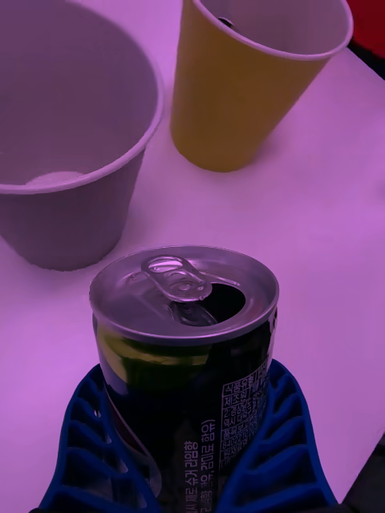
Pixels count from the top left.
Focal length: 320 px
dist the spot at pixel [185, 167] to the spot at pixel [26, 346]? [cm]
34.6 centimetres.
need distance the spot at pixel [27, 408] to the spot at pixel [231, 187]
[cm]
41.5 centimetres.
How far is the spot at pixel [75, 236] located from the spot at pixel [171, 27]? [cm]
55.4 centimetres.
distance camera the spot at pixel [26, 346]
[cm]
36.8 centimetres.
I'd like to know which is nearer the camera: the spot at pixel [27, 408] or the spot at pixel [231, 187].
The spot at pixel [27, 408].
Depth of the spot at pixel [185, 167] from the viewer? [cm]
51.6 centimetres.
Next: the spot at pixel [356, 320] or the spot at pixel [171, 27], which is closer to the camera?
The spot at pixel [356, 320].
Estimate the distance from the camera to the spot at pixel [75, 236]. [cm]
31.2 centimetres.
